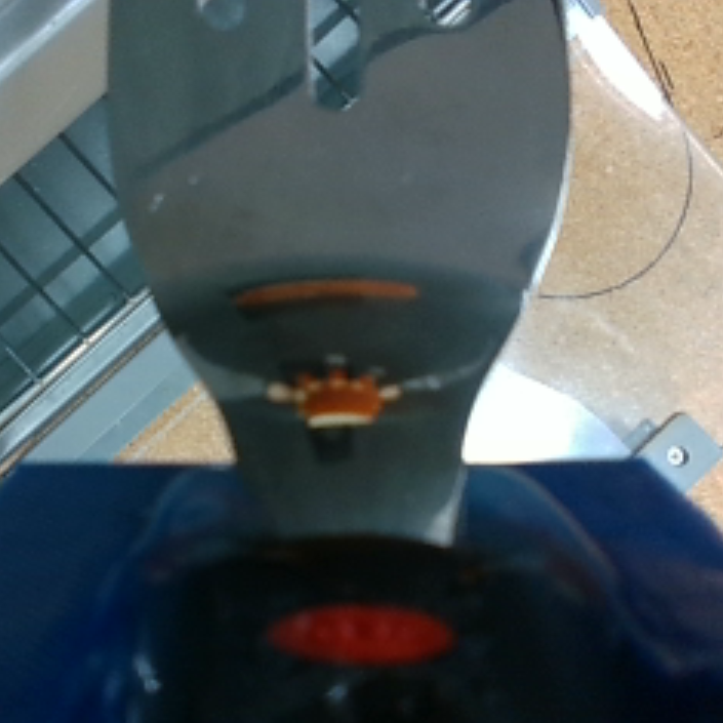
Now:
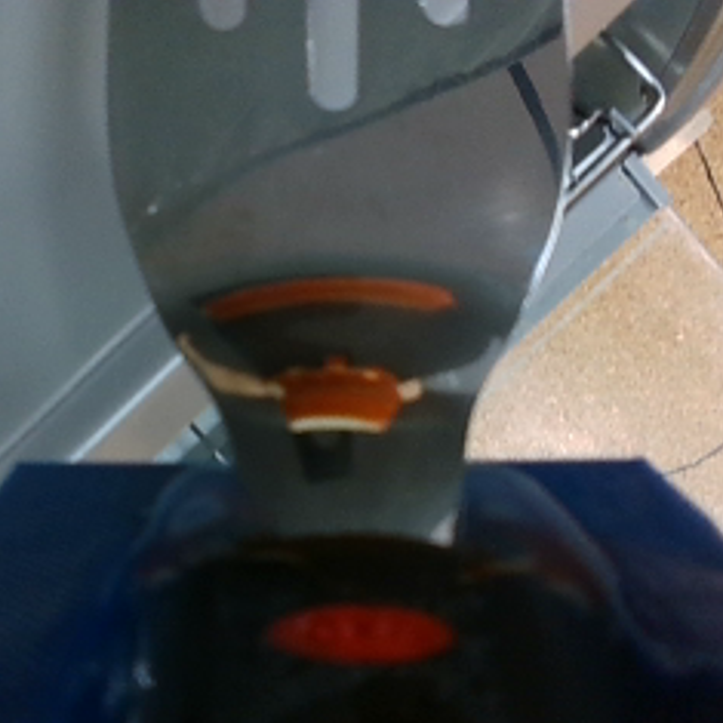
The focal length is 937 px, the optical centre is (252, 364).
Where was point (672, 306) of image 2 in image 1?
[602, 140]
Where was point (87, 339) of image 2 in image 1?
out of view
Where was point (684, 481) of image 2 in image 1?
[610, 301]
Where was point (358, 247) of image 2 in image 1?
moved
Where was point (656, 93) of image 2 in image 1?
out of view
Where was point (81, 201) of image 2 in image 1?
out of view
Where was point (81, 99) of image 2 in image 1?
out of view
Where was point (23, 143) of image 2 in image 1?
out of view
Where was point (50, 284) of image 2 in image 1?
out of view
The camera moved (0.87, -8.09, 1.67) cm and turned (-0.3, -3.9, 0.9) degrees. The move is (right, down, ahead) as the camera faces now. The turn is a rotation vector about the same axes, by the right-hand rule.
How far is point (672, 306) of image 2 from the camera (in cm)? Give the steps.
Match in image 1: (602, 140)
Lens distortion: small
Corrected for the turn = (602, 140) rotated by (0.3, 3.9, -0.9) degrees = (673, 122)
Parallax in y = 122 − 306 = -184 px
Pixels from centre = 122 − 364 = -242 px
Depth = (focal length × move down − pixels from centre × move ahead) ÷ parallax = (937 × (-8.09) − (-242) × 1.67) ÷ (-184) = (-7580.33 − (-404.14)) ÷ (-184) = -7176.19 ÷ (-184) = 39.0 cm
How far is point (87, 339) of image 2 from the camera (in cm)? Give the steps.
Match in image 1: out of view, so can't triangulate
Depth ≈ 15.7 cm
